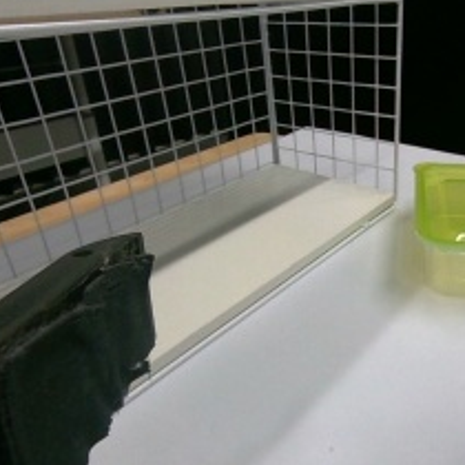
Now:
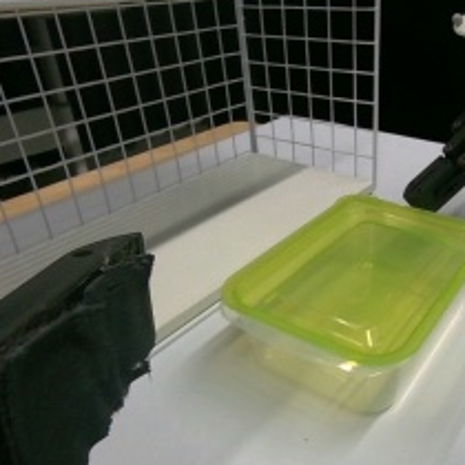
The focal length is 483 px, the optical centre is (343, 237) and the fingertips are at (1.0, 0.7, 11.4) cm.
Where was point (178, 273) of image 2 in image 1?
[203, 284]
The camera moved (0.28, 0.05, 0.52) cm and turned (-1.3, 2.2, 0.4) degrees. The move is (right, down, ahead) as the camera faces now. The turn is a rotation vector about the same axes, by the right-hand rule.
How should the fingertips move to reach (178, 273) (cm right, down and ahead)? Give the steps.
Same point in image 1: (203, 284)
Lens distortion: small
Without the rotation = (203, 284) rotated by (1.3, -2.2, -0.4) degrees = (183, 275)
Parallax in x = 183 − 178 = 5 px, too small to triangulate
Depth ≈ 33.0 cm
Right of the camera = (x − centre x) × depth ÷ focal length = (178 − 343) × 33.0 ÷ 483 = -11.3 cm
Down from the camera = (y − centre y) × depth ÷ focal length = (273 − 237) × 33.0 ÷ 483 = 2.5 cm
From the fingertips = (right, down, depth) − fingertips = (-11.3, 2.5, 33.0) − (1.0, 0.7, 11.4) = (-12.3, 1.8, 21.6) cm
Is that point where the fingertips would close? no
